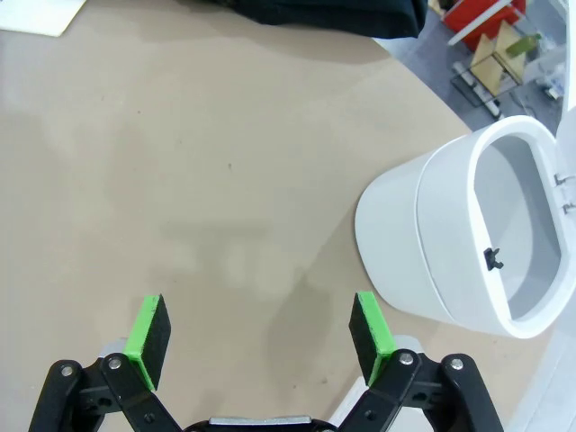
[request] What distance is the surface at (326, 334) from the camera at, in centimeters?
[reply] 25.7 centimeters.
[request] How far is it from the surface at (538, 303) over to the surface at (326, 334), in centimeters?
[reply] 16.7 centimeters.
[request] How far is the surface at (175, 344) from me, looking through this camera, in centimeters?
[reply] 22.8 centimeters.
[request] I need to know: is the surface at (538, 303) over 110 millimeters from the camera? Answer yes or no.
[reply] Yes.
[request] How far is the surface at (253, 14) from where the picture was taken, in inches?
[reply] 10.3 inches.
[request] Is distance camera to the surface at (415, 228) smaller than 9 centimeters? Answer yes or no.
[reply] No.
